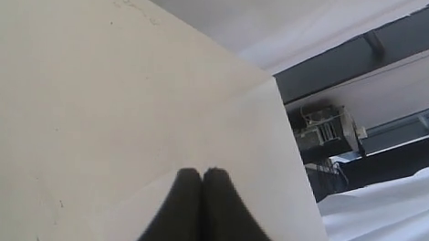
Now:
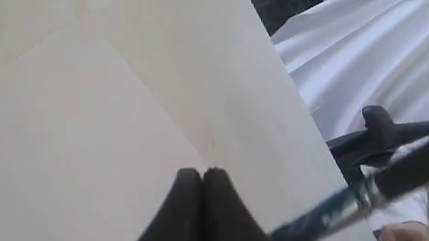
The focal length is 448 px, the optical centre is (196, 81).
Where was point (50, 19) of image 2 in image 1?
[183, 150]
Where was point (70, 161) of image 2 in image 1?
out of view
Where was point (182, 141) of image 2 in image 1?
out of view
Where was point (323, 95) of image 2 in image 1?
out of view
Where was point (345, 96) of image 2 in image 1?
out of view
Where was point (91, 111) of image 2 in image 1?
hidden
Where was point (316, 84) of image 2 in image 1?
out of view
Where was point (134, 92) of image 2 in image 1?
hidden
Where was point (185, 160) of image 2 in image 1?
out of view
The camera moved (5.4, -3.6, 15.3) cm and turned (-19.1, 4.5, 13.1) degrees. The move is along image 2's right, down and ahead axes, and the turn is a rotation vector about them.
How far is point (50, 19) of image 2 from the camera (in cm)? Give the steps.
Match in image 1: (183, 150)
Lens distortion: small
With the camera's turn undone = (183, 150) rotated by (19.1, -4.5, -13.1) degrees = (146, 6)
Shift in x = 146 - 50 = 96 px
Pixels from centre = 146 - 196 = -50 px
Depth = (focal length · move right - pixels from centre · move ahead) / shift = (448 · 5.4 - (-50) · 15.3) / 96 = (2419.2 - (-765)) / 96 = 3184.2 / 96 = 33.2 cm
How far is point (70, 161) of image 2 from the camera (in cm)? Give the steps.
Match in image 1: out of view, so can't triangulate
Depth ≈ 28.7 cm
